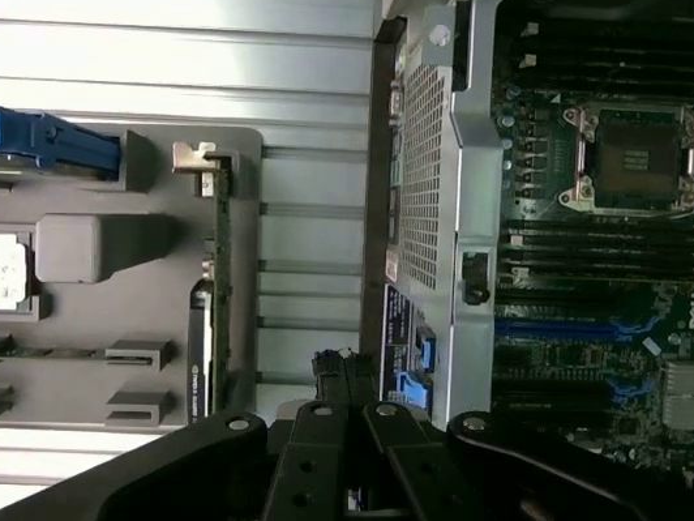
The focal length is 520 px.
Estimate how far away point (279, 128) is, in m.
0.360
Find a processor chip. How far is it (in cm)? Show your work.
Location: (637, 154)
Opposite edges: (595, 163), (680, 163)
Apparent span = 680 - 595 = 85 px
Actual span ≈ 5.8 cm
Distance from the camera = focal length · actual span / apparent span = 520 · 5.8 / 85 = 35.5 cm
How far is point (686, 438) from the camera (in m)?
0.350
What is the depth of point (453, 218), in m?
0.198
